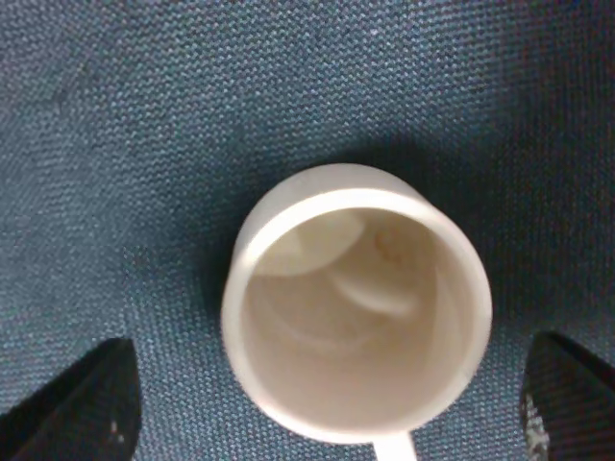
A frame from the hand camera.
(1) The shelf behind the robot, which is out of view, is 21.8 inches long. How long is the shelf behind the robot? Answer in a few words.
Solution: 21.8 inches
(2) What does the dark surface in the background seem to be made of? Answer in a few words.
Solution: Woven fabric
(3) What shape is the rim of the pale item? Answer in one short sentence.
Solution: The rim is round.
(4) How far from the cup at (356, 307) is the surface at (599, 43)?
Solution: 9.0 cm
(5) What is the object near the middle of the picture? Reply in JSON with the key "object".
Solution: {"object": "cup"}
